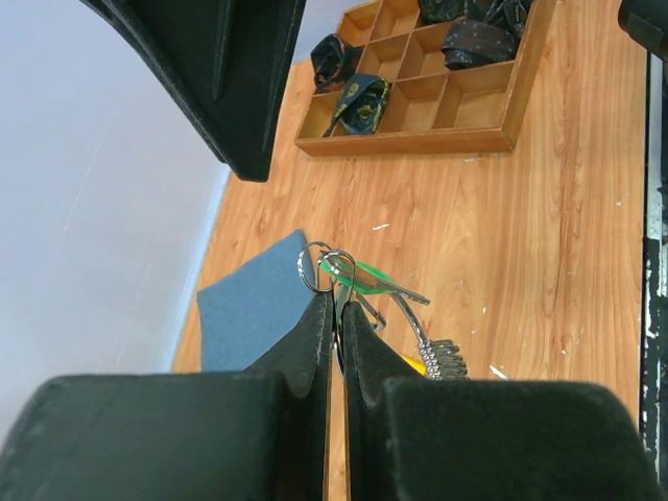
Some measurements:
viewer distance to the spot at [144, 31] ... 12.9 centimeters
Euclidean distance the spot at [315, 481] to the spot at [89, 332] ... 75.1 centimeters
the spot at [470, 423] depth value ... 3.1 centimeters
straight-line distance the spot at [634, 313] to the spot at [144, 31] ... 41.1 centimeters
